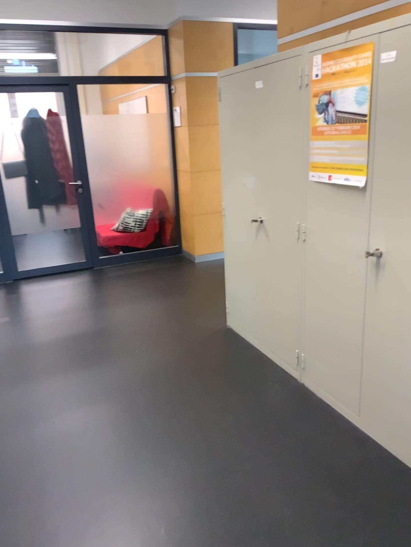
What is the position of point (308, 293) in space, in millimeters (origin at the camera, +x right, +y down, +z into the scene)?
(588, 144, 2553)

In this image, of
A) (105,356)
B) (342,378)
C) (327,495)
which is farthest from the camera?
(105,356)

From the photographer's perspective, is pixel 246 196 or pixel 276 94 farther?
pixel 246 196

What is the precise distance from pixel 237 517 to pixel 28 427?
50.5 inches

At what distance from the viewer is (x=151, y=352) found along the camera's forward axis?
3.26 metres

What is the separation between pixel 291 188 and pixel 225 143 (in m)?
0.76

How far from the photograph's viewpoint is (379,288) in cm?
206

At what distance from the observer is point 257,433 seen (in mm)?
2326

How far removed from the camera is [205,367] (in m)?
3.02

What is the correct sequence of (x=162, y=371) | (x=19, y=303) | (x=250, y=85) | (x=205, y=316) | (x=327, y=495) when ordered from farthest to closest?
1. (x=19, y=303)
2. (x=205, y=316)
3. (x=162, y=371)
4. (x=250, y=85)
5. (x=327, y=495)

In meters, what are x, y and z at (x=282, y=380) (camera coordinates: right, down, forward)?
(0.49, 0.71, 2.82)

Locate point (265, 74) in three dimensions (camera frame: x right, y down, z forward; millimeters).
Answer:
(346, -1099, 2561)

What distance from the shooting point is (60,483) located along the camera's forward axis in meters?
2.06

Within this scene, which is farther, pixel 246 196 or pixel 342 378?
pixel 246 196

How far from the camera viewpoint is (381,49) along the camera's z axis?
5.89 ft

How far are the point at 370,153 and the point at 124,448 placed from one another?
183 centimetres

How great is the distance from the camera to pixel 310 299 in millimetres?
2547

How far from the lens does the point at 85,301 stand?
4.33 meters

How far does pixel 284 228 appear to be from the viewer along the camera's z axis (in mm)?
2670

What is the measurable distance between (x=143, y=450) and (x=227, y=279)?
152 cm

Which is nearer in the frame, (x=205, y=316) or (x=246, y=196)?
(x=246, y=196)

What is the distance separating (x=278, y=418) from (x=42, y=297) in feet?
9.70

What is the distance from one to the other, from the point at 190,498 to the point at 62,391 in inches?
48.2
